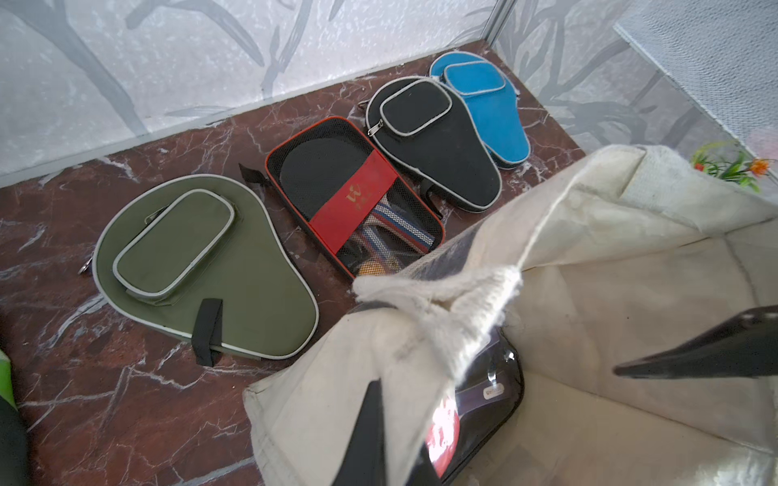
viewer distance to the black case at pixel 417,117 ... 492 millimetres
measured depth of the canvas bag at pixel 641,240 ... 184 millimetres
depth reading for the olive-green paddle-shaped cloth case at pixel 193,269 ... 340 millimetres
